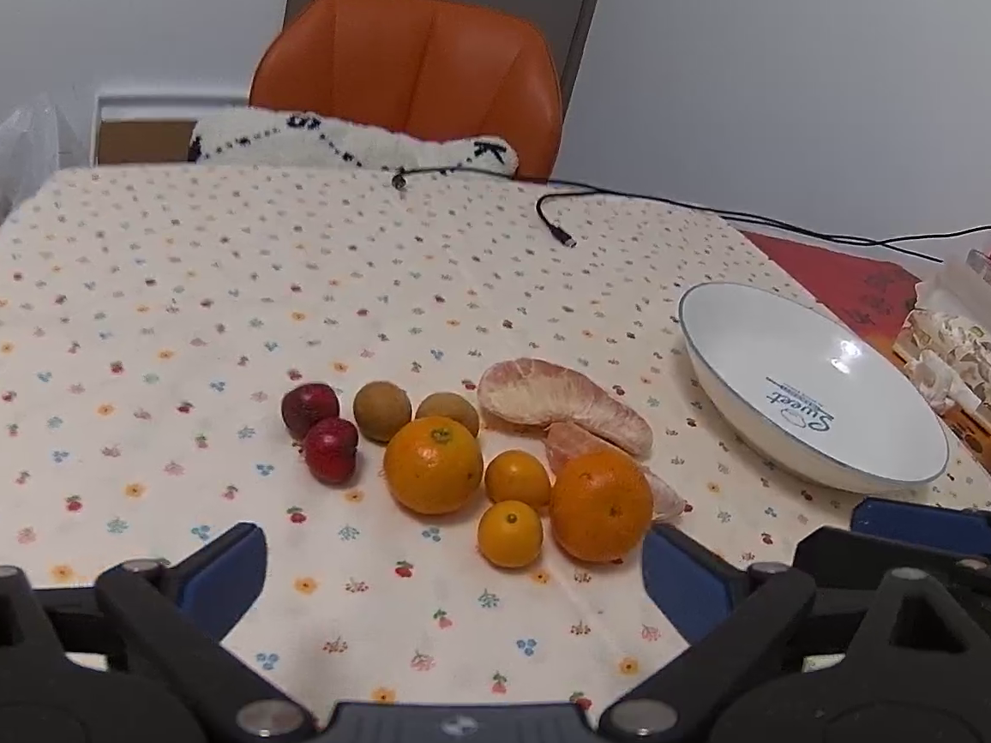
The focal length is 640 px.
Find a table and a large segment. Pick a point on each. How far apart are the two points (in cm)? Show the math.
Table: pixel (138, 287), depth: about 32.9 cm
Large segment: pixel (563, 403), depth: about 29.8 cm
Difference across the image: about 24.0 cm
Depth difference = 32.9 - 29.8 = 3.1 cm
Straight-line distance = sqrt(difference across the image^2 + depth difference^2) = sqrt(24.0^2 + 3.1^2) = 24.2 cm
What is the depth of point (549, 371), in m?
0.309
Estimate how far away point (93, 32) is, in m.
1.243
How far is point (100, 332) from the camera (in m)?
0.287
